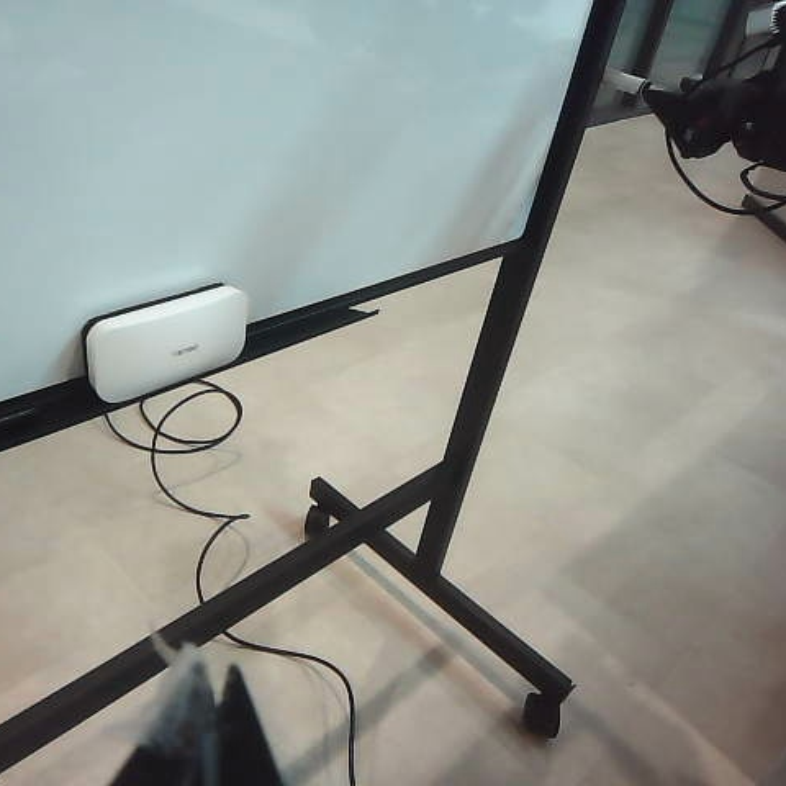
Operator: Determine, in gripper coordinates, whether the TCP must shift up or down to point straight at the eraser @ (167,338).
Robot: down
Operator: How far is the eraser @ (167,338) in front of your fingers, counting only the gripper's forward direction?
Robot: 16.2 inches
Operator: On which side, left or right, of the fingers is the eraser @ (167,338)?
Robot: left
